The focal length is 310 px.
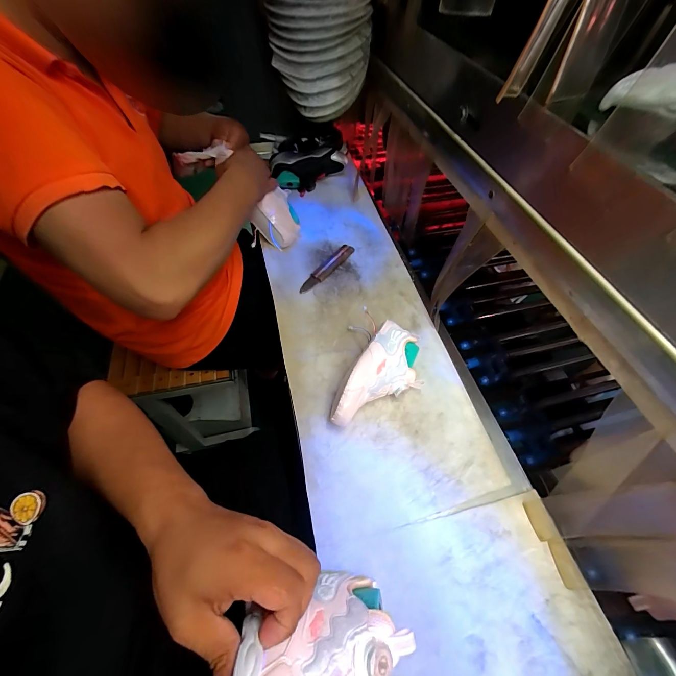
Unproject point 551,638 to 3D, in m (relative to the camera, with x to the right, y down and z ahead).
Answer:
(0.225, 0.317, 0.325)

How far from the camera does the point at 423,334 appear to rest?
1.805 feet

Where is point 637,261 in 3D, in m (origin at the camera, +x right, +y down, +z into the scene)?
(0.252, -0.064, 0.260)

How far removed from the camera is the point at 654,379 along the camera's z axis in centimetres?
26.4

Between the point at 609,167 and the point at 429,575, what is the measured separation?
45.0cm

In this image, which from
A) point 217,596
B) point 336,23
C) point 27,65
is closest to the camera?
point 217,596

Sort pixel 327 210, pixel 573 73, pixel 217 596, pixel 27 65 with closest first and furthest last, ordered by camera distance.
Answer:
pixel 217 596 < pixel 573 73 < pixel 27 65 < pixel 327 210

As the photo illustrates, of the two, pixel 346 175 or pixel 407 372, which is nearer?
pixel 407 372

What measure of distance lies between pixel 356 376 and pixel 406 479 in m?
0.15

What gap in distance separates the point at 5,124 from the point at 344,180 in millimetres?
633

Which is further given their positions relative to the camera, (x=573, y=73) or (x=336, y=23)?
(x=336, y=23)

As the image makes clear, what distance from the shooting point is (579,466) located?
13.99 inches

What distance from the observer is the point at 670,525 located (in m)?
0.27

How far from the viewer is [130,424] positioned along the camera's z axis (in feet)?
1.06

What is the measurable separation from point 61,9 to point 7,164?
0.50 m

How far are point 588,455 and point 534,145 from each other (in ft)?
1.13

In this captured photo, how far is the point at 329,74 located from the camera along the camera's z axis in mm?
650

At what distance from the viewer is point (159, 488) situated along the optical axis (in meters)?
0.27

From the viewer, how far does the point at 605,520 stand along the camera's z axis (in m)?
0.32

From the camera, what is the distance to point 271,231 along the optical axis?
638 mm

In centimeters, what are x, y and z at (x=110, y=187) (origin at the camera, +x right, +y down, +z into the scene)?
(-26.9, -17.7, 36.4)

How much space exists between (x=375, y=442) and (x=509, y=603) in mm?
221

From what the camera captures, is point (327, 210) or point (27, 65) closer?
point (27, 65)
